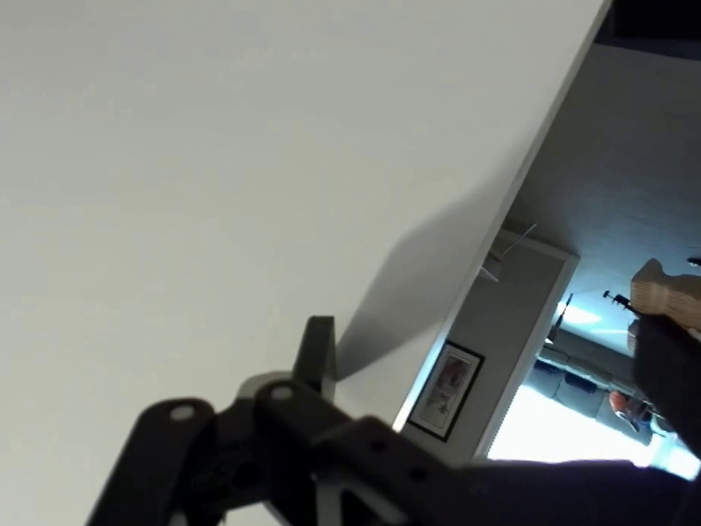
So how much further back is the spot at [529, 446] than the spot at [307, 309], then?
155.8 inches
So how much further back is the spot at [366, 352] than the spot at [676, 413], then?
1.6 inches
In terms of distance to the camera, which is greater: the spot at [523, 500] or the spot at [674, 289]?
The spot at [674, 289]
What's the depth of the spot at [371, 423] in this frame?
3.8 inches
How far does the spot at [674, 289] sit from the spot at [676, 413]?
93.6 inches
